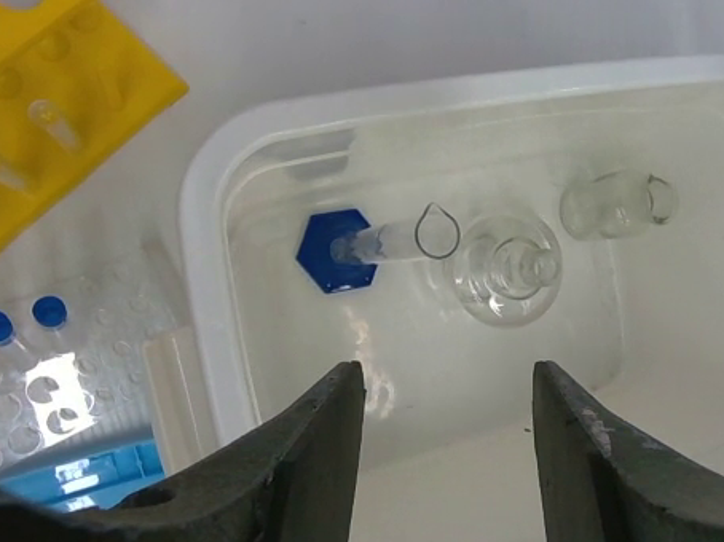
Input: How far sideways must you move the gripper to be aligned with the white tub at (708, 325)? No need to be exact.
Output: Probably 7in right.
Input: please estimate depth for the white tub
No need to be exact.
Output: 17in or so.
